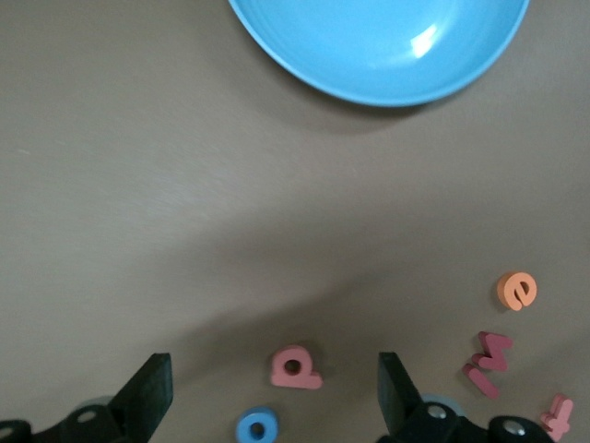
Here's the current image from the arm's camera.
Input: At what distance from the camera does the spot at column 530, row 289 appear? Give it in mm. Just the number.
Output: 251
Input: Is the camera more than 300 millimetres away from the spot at column 226, row 367?
Output: No.
Input: Of the spot at column 3, row 297 and the spot at column 569, row 260, which is a longer way from the camera?
Output: spot at column 569, row 260
Input: What's the range from the camera to the spot at column 503, row 37? Give it in mm. Just the number.
Output: 232
